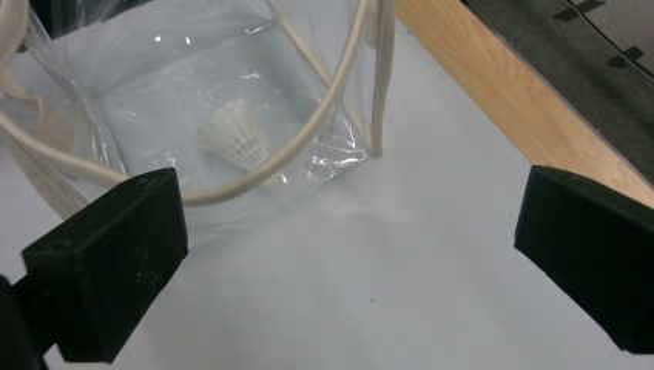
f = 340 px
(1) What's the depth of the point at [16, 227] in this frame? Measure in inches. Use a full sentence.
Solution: From the viewpoint of this photo, the point at [16, 227] is 12 in away.
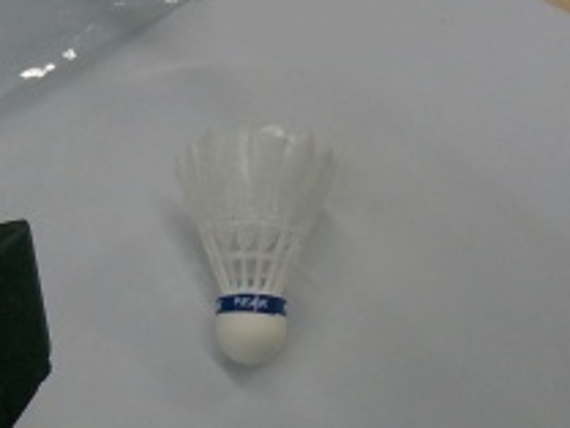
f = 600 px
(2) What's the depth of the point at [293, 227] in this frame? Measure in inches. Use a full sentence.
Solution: From the viewpoint of this photo, the point at [293, 227] is 9 in away.
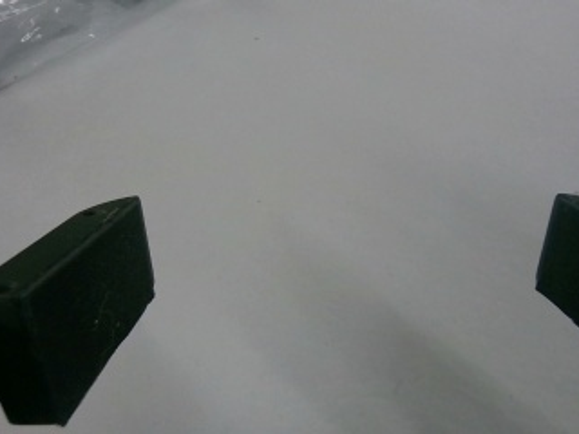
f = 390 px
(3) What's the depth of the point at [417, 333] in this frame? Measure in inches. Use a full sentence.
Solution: From the viewpoint of this photo, the point at [417, 333] is 6 in away.
